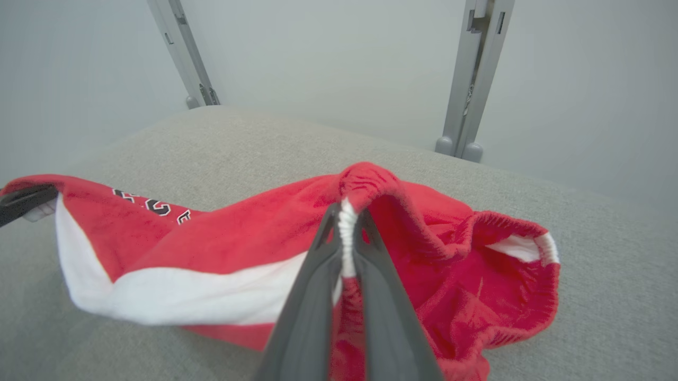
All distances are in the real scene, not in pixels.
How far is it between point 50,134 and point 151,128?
0.481 m

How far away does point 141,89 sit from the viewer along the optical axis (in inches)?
34.10

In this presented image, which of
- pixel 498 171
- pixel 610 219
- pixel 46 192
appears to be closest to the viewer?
pixel 46 192

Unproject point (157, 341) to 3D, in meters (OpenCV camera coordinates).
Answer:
(-0.142, 0.119, 0.201)

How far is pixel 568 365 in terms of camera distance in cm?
16.2

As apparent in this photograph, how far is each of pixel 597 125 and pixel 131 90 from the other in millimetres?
1234

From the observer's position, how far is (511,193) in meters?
0.293

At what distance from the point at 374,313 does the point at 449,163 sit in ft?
1.069

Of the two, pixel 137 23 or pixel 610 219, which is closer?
pixel 610 219

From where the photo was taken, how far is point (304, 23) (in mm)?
679

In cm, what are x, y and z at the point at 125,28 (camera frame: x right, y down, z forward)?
(-65.3, -50.0, 77.4)

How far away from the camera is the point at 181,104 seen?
98.5cm

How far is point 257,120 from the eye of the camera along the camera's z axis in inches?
19.65

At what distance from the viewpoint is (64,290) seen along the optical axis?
0.251 m

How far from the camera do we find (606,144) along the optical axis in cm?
46.2

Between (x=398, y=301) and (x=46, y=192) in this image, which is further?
(x=46, y=192)

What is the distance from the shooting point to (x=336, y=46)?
26.14 inches

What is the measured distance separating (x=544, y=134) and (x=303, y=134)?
1.564 ft

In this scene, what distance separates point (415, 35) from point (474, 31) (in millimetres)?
116

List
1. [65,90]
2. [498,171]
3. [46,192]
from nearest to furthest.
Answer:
[46,192], [498,171], [65,90]

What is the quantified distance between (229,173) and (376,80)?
0.461 m

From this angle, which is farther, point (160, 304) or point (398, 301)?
point (160, 304)

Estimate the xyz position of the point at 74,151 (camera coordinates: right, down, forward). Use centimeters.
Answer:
(-80.5, -11.9, 77.1)
